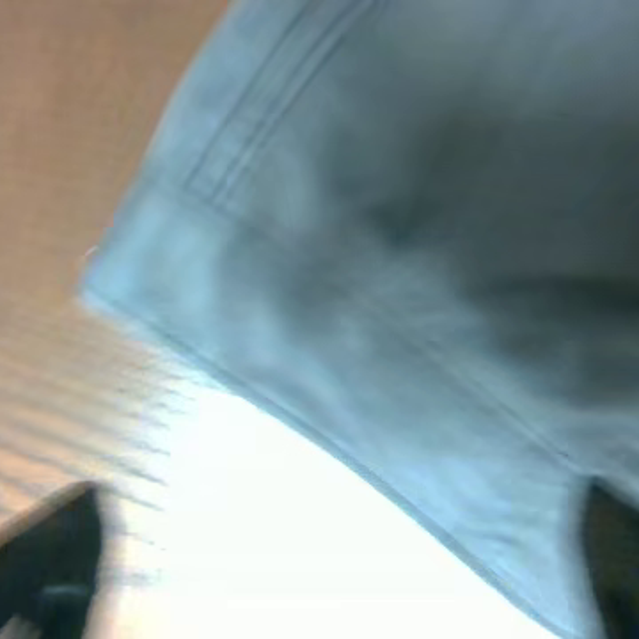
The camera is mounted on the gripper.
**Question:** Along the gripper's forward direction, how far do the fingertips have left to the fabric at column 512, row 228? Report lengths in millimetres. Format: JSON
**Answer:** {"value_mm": 52}

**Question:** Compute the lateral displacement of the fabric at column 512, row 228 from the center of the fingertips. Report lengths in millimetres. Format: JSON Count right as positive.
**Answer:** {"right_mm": 39}

